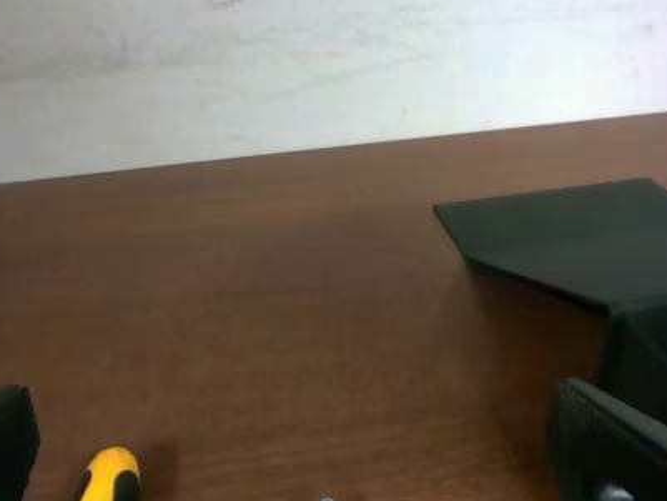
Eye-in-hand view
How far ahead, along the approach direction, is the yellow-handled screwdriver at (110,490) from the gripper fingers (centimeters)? 8.9 centimeters
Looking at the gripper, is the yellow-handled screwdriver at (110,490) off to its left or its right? Left
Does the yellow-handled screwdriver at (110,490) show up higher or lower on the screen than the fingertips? Lower
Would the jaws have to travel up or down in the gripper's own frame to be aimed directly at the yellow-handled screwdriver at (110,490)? Down
